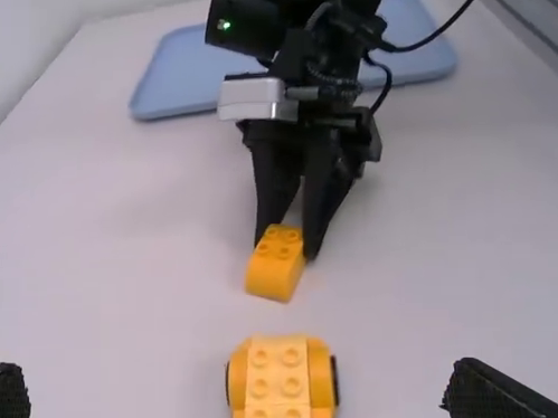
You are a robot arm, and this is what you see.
is the block at column 276, row 263 left of the jaws
(Y/N) N
is the black wheel at column 333, row 363 on the gripper's right side
(Y/N) Y
The block at column 276, row 263 — how far ahead of the fingertips along the approach axis? I need it in cm. Approximately 18.6 centimeters
what's the forward distance to the black wheel at column 333, row 363 from the fingertips along the tool axis
I need it in cm. Approximately 11.1 centimeters
